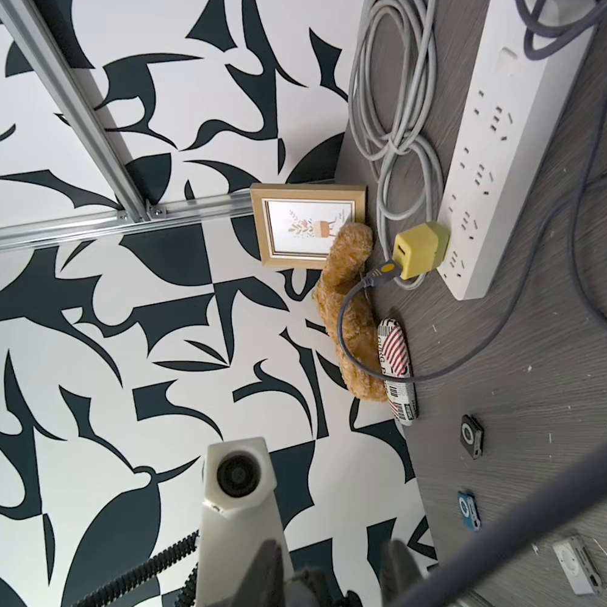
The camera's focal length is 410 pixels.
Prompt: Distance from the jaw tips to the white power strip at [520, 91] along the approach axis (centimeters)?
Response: Roughly 24.2 cm.

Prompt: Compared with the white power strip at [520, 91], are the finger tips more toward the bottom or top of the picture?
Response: The finger tips are closer to the bottom edge than the white power strip at [520, 91].

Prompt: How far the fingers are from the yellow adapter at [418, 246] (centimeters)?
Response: That's about 31.4 cm.

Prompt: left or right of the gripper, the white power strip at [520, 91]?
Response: Right, as far as I can tell.

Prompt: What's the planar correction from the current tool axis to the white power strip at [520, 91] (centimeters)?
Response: Go 11.7 cm to the right and 9.6 cm up.

